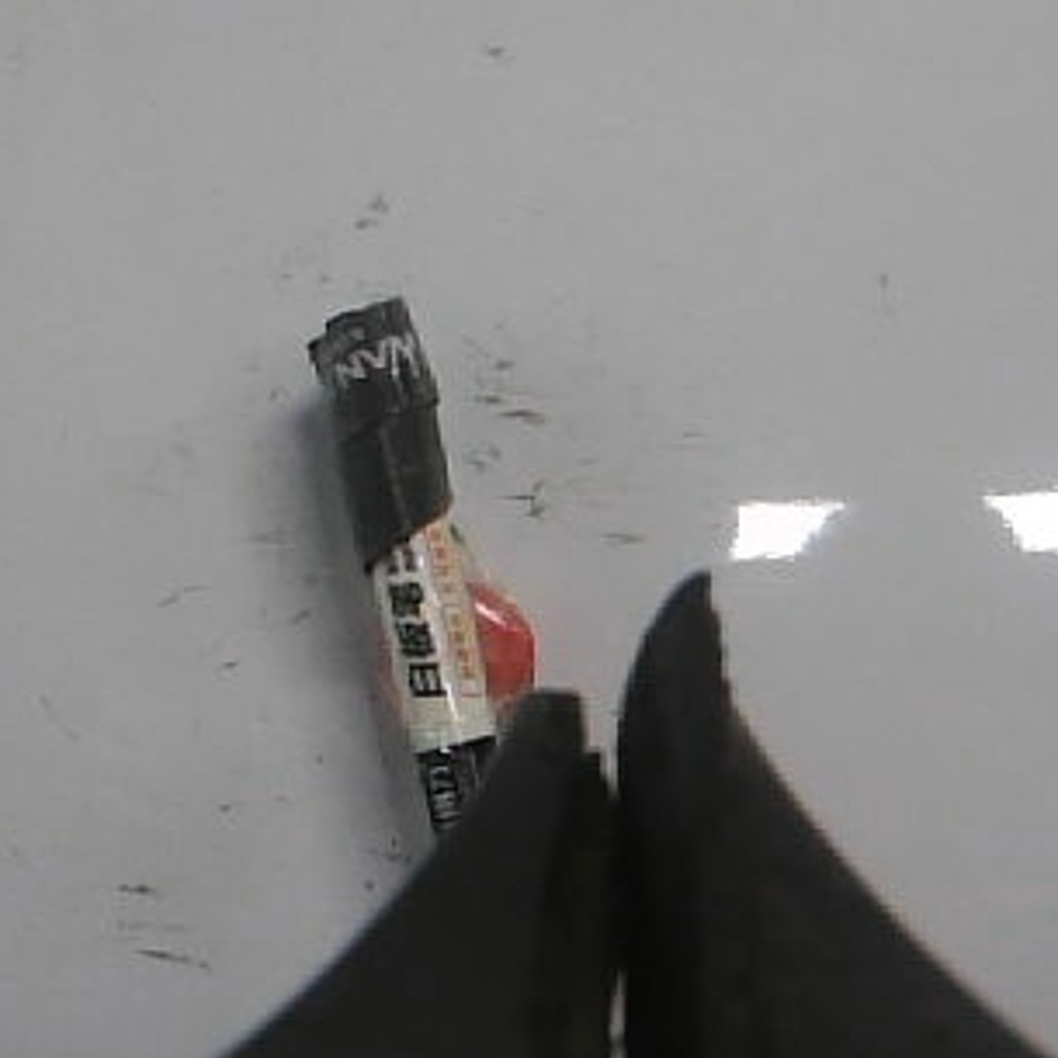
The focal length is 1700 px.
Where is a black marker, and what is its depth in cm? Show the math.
Position in the image: (369, 359)
Endpoints: (368, 576), (462, 553)
Apparent size = √((462 − 368)² + (576 − 553)²) = 97 px
Physical size ≈ 1.7 cm
Distance from the camera = focal length × physical size ÷ apparent size = 1700 × 1.7 ÷ 97 = 29.8 cm
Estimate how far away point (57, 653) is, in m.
0.33
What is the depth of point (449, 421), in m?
0.34
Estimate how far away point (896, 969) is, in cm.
7.9
